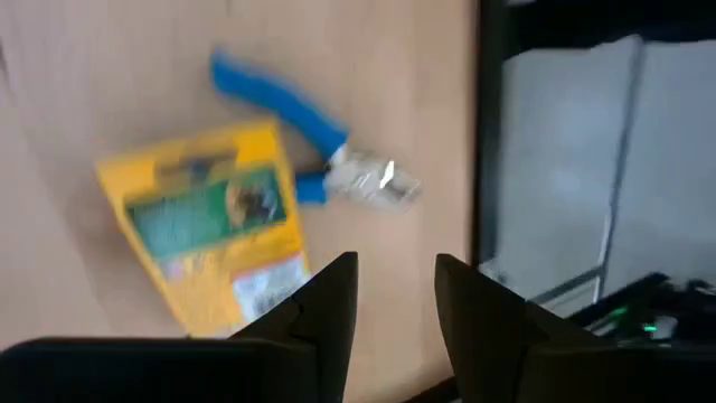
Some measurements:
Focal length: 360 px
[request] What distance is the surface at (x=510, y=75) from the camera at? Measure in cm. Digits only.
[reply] 26.5
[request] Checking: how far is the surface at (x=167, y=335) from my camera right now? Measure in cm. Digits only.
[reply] 20.2
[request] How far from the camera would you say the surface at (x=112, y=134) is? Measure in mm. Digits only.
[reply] 167
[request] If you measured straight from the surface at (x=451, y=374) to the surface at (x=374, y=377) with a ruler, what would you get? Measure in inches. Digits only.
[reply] 3.3
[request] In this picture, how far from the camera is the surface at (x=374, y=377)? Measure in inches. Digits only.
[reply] 11.1
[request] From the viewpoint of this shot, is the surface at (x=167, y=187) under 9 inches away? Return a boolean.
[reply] True
